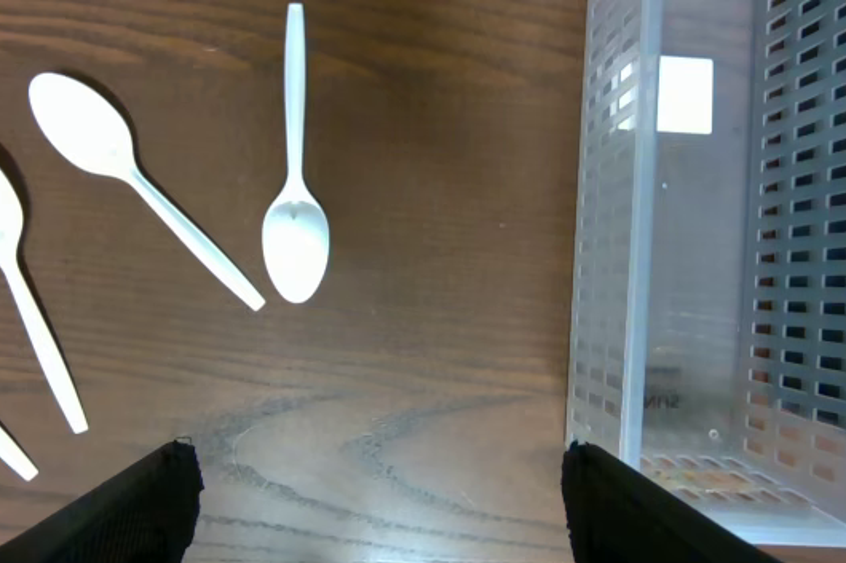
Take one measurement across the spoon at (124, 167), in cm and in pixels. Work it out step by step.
Real size ≈ 17.5 cm
Edges: (35, 78), (263, 305)
Apparent size = √((263 - 35)² + (305 - 78)²) = 322 px
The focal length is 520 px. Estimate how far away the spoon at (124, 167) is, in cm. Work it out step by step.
Distance from the camera = focal length · real size / apparent size = 520 · 17.5 / 322 = 28.3 cm
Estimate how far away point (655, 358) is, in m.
0.306
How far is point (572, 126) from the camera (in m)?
0.304
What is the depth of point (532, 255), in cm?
30.3
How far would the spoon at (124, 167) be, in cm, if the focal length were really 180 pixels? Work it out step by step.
Distance from the camera = focal length · real size / apparent size = 180 · 17.5 / 322 = 9.8 cm
